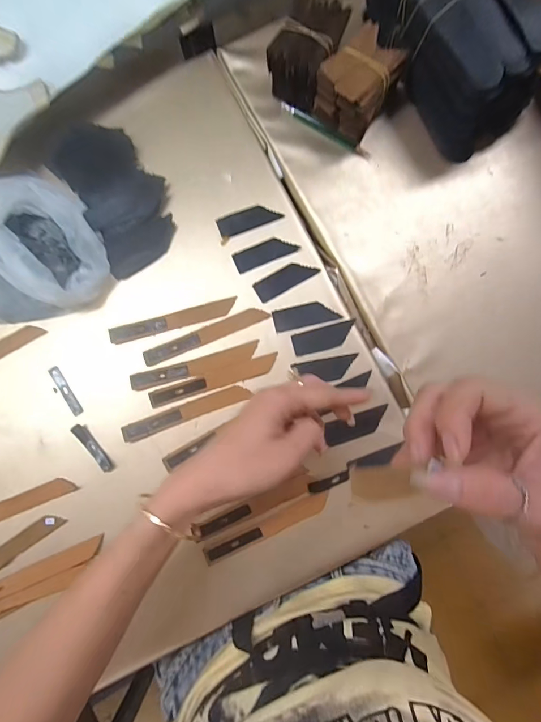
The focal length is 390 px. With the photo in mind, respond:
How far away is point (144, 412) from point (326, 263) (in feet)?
0.763

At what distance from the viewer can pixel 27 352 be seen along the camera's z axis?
380 millimetres

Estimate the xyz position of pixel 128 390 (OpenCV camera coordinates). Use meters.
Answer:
(-0.138, 0.028, 0.378)

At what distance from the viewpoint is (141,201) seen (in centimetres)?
39.2

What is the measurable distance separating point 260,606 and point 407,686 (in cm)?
18.5

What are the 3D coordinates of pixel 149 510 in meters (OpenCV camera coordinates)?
(-0.081, 0.100, 0.260)

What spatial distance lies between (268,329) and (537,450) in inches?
9.73

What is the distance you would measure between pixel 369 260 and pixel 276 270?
0.310 feet

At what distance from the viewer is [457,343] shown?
1.263ft

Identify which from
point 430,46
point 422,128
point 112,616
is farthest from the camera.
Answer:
point 422,128

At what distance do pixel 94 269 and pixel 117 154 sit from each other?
4.75 inches

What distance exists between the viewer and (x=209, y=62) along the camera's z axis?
1.335 feet

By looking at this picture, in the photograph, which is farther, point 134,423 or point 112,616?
point 134,423

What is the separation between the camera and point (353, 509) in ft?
1.202

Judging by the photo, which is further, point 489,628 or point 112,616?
point 489,628

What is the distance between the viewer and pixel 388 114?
15.74 inches

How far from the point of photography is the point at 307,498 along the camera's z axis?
1.208 ft

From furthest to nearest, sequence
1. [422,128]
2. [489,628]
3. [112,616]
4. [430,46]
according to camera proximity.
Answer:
[489,628] > [422,128] > [430,46] > [112,616]

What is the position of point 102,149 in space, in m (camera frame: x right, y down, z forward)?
(-0.167, -0.209, 0.385)

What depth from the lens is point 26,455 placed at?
37.4 cm

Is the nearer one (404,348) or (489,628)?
(404,348)

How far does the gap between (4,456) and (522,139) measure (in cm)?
61.1

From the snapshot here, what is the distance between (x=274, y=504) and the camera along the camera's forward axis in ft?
1.214
